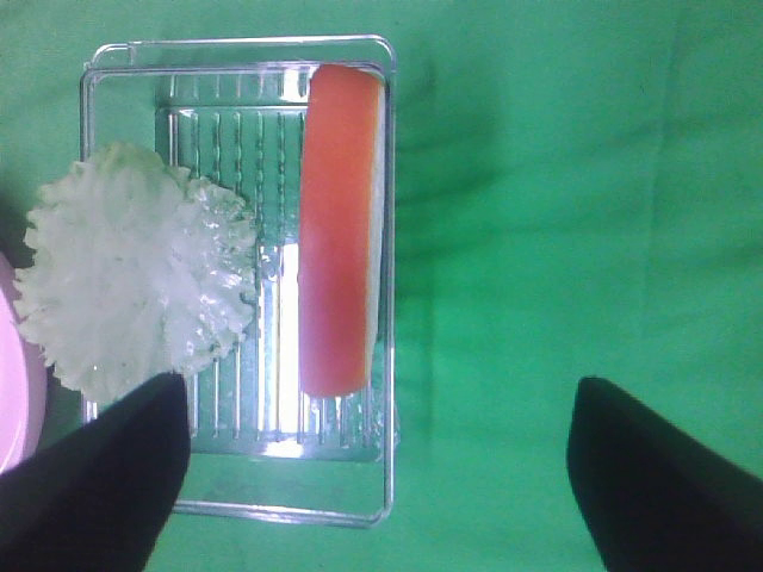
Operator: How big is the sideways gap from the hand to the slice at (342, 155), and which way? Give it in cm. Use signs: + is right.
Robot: -1.0
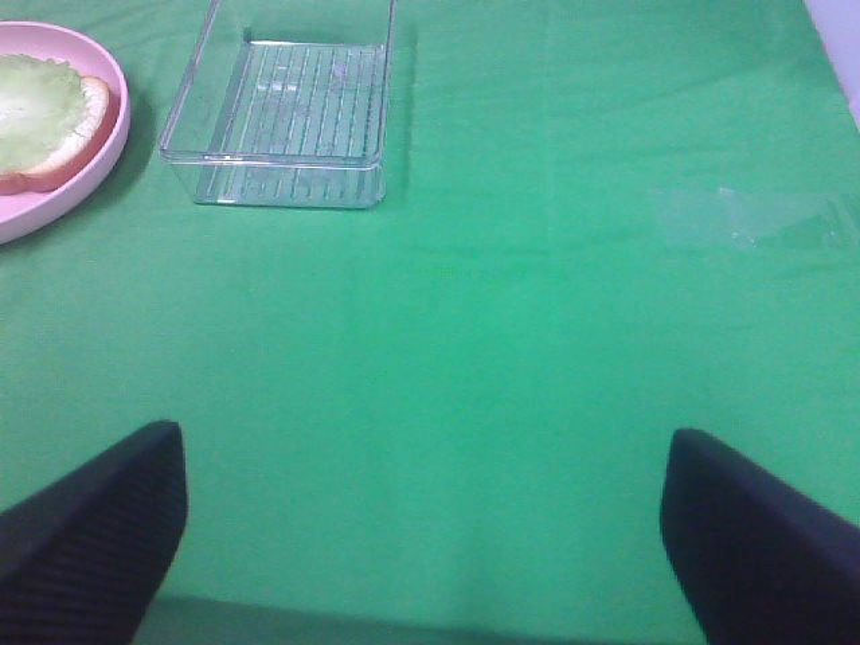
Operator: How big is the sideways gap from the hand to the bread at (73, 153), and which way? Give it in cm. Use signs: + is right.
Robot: -21.7
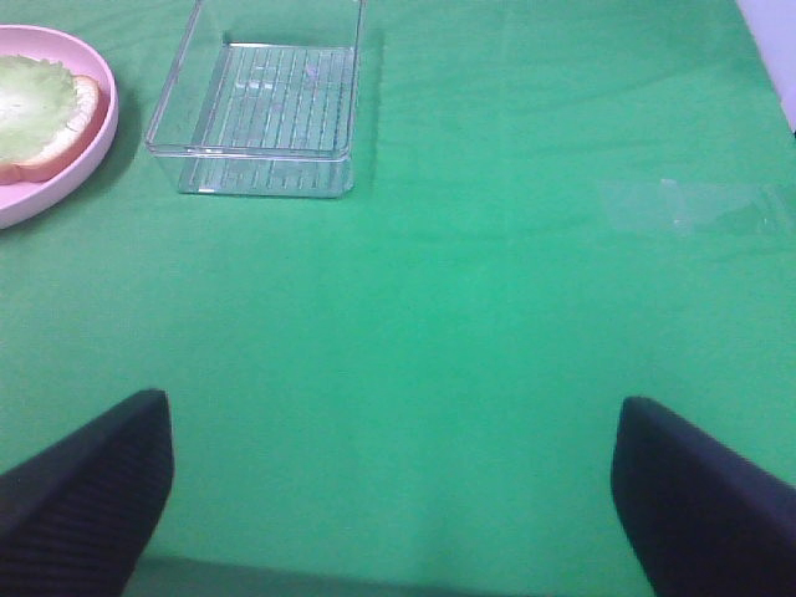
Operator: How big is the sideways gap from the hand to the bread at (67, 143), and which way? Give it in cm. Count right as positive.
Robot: -21.7
